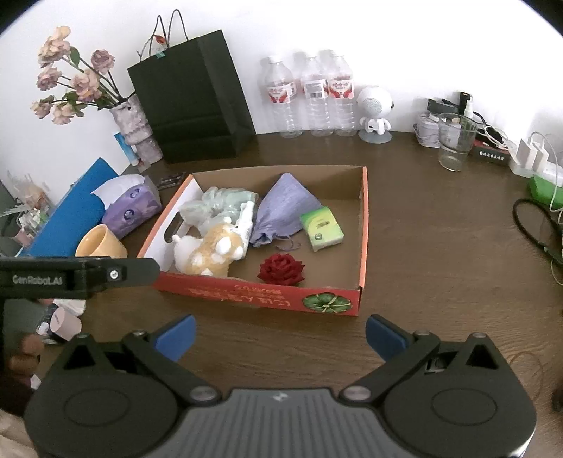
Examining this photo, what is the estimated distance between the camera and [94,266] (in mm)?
124

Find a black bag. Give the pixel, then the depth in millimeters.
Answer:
(193,98), 515 millimeters

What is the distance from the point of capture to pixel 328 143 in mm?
593

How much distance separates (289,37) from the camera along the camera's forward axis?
18.01 inches

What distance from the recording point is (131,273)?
0.503 ft

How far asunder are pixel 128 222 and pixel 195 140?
0.906ft

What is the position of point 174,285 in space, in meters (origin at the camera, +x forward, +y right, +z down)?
(0.375, -0.163, 0.047)

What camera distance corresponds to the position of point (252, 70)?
21.67 inches

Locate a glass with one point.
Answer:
[454, 141]

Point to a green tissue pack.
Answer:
(322, 229)

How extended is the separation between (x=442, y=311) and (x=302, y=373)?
0.203 meters

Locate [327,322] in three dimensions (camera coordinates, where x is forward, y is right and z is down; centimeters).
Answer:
(32.9, 5.9, 8.8)

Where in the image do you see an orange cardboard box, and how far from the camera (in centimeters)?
(364, 225), 31.7 centimeters

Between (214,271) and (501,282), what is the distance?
432 millimetres

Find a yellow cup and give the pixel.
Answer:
[100, 243]

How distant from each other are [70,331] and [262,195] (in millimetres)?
476

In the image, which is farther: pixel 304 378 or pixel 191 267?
pixel 191 267

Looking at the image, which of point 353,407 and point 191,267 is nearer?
point 353,407

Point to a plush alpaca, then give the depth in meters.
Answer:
(210, 252), 0.351 meters

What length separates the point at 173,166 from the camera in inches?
27.35

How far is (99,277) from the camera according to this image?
12.8 centimetres

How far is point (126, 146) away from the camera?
2.371 ft

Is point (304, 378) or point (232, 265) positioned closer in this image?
point (304, 378)
